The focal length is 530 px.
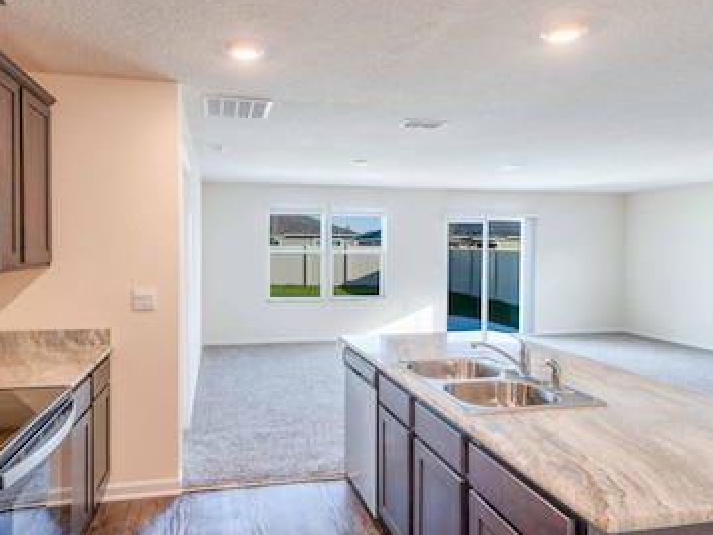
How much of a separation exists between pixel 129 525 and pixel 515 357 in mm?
2150

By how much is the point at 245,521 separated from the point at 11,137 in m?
2.23

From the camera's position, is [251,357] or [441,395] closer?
[441,395]

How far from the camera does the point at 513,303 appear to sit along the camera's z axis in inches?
363

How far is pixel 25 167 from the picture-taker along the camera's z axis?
8.03 ft

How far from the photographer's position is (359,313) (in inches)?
319

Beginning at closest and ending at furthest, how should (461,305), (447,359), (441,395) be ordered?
(441,395), (447,359), (461,305)

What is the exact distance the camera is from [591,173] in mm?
6726

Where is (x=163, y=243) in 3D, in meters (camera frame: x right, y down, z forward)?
(-1.13, -0.14, 3.00)

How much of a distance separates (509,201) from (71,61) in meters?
7.28

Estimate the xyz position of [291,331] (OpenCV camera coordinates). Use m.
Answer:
(-0.99, 0.94, 7.83)

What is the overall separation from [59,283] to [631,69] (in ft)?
10.8

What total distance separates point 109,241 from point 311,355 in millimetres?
4284

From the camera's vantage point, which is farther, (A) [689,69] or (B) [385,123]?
(B) [385,123]

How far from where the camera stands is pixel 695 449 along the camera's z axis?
1611 mm

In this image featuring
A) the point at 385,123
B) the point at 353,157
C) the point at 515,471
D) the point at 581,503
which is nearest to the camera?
the point at 581,503

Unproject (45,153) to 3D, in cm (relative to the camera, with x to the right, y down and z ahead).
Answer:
(-167, -61, 271)

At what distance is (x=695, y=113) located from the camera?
3787 mm

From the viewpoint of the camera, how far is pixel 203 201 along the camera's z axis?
742cm

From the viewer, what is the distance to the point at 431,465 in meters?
2.07

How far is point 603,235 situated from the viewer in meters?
9.21

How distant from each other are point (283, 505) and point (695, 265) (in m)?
7.33

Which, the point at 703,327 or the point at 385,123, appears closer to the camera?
the point at 385,123
